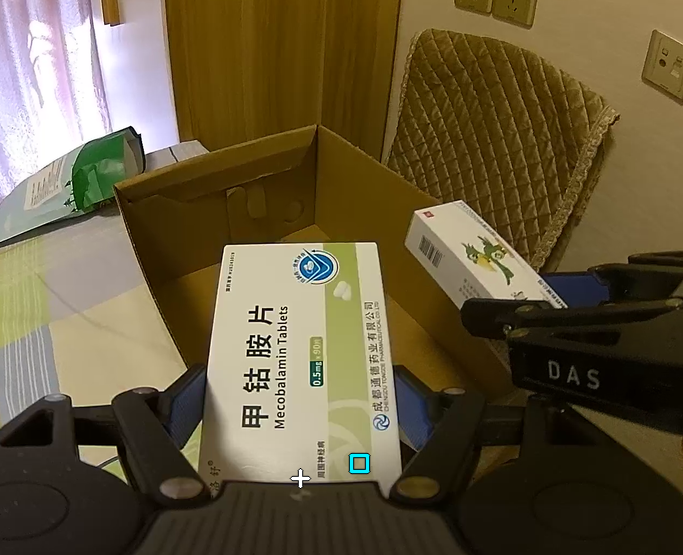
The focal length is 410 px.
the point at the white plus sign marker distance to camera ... 12 centimeters
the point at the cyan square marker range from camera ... 12 centimeters
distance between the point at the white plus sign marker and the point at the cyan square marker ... 2 centimeters
